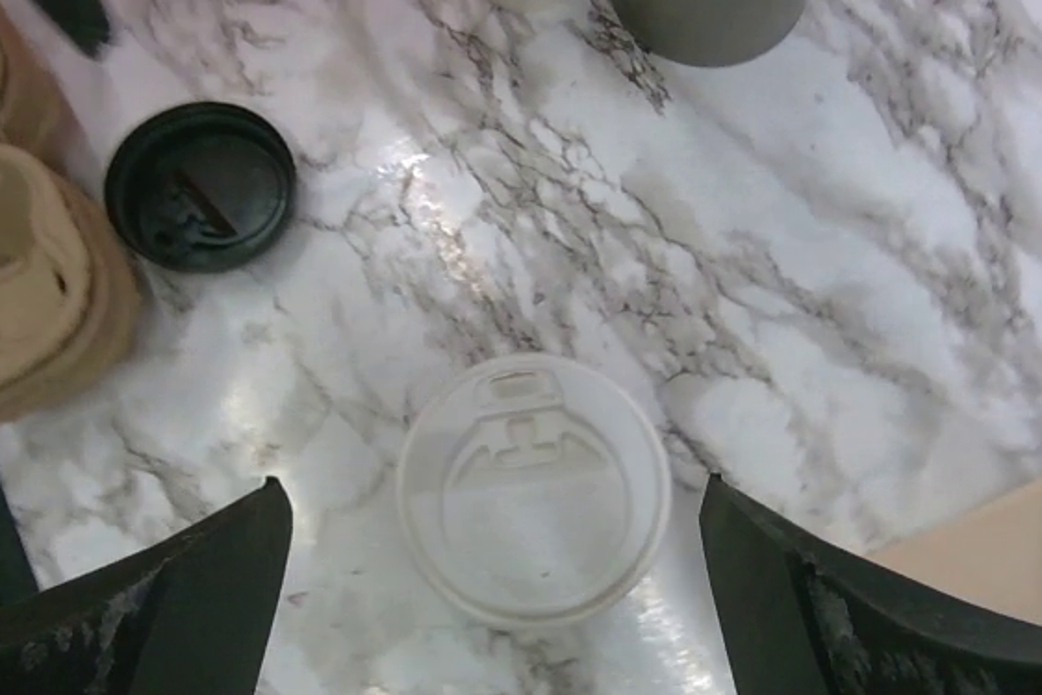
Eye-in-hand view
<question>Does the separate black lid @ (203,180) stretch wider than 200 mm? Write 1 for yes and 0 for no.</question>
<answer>0</answer>
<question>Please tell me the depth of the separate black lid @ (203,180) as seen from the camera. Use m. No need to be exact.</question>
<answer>Roughly 0.37 m from the viewpoint.</answer>
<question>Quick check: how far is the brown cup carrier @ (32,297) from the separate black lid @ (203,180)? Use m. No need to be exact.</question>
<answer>About 0.10 m.</answer>
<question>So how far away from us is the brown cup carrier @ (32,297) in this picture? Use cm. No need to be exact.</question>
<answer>It's roughly 34 cm from the lens.</answer>
